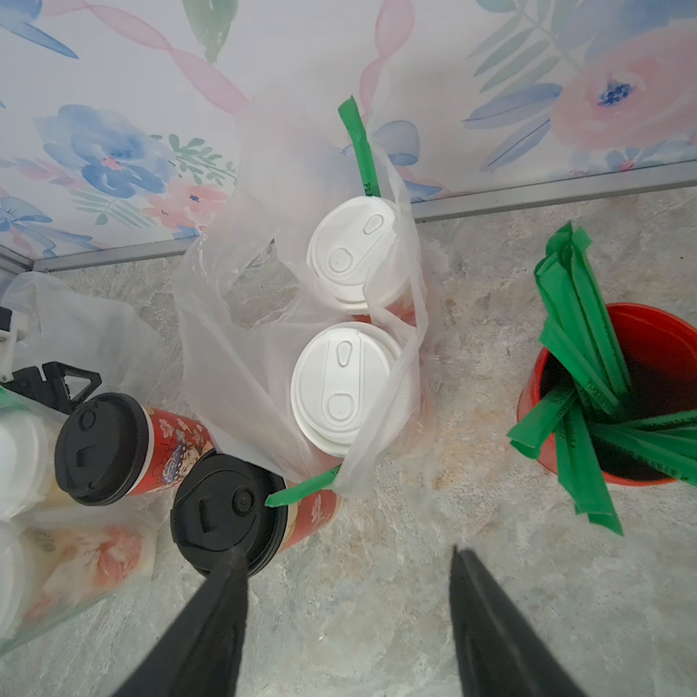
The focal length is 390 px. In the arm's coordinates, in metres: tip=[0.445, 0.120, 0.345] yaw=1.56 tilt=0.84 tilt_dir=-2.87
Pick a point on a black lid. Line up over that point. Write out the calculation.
Black lid: at (104, 434)
Going straight down, the gripper lands at: (456, 513)
Error right in the picture ~ -0.265 m
Error up in the picture ~ 0.058 m
Picture right, in the arm's axes = (cos(yaw), sin(yaw)) = (cos(1.56), sin(1.56)) = (0.011, 1.000)
Picture up, in the arm's axes = (-sin(yaw), cos(yaw)) = (-1.000, 0.011)
Move = error right * picture right + error up * picture up = -0.265 * (0.011, 1.000) + 0.058 * (-1.000, 0.011) = (-0.061, -0.264) m
Goal = tip + move = (0.445, 0.120) + (-0.061, -0.264) = (0.384, -0.144) m
Distance to move = sqrt((-0.061)**2 + (-0.264)**2) = 0.271 m
Lined up before the move (within 0.02 m)? 0.271 >= 0.02, so no
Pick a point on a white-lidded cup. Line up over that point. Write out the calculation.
White-lidded cup: at (352, 243)
Going straight down, the gripper lands at: (456, 513)
Error right in the picture ~ -0.049 m
Error up in the picture ~ 0.181 m
Picture right, in the arm's axes = (cos(yaw), sin(yaw)) = (cos(1.56), sin(1.56)) = (0.011, 1.000)
Picture up, in the arm's axes = (-sin(yaw), cos(yaw)) = (-1.000, 0.011)
Move = error right * picture right + error up * picture up = -0.049 * (0.011, 1.000) + 0.181 * (-1.000, 0.011) = (-0.182, -0.047) m
Goal = tip + move = (0.445, 0.120) + (-0.182, -0.047) = (0.263, 0.073) m
Distance to move = sqrt((-0.182)**2 + (-0.047)**2) = 0.188 m
Lined up before the move (within 0.02 m)? 0.188 >= 0.02, so no
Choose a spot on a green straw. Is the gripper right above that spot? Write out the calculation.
Green straw: at (371, 182)
Going straight down, the gripper lands at: (456, 513)
Error right in the picture ~ -0.031 m
Error up in the picture ~ 0.220 m
Picture right, in the arm's axes = (cos(yaw), sin(yaw)) = (cos(1.56), sin(1.56)) = (0.011, 1.000)
Picture up, in the arm's axes = (-sin(yaw), cos(yaw)) = (-1.000, 0.011)
Move = error right * picture right + error up * picture up = -0.031 * (0.011, 1.000) + 0.220 * (-1.000, 0.011) = (-0.220, -0.029) m
Goal = tip + move = (0.445, 0.120) + (-0.220, -0.029) = (0.225, 0.091) m
Distance to move = sqrt((-0.220)**2 + (-0.029)**2) = 0.222 m
Lined up (within 0.02 m)? 0.222 >= 0.02, so no
